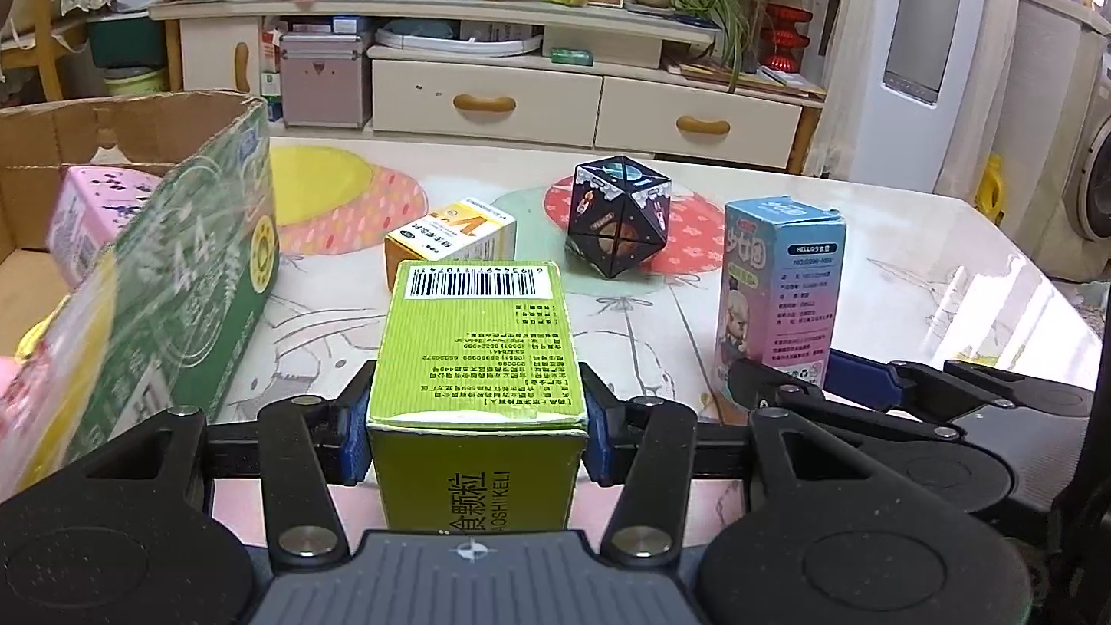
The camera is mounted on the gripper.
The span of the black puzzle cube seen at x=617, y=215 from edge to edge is 5.7 cm.
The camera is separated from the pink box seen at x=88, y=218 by 18.4 cm.
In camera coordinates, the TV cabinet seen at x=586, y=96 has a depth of 124.2 cm.
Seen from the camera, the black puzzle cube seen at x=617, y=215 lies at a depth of 30.2 cm.
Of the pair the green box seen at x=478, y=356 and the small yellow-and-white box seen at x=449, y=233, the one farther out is the small yellow-and-white box.
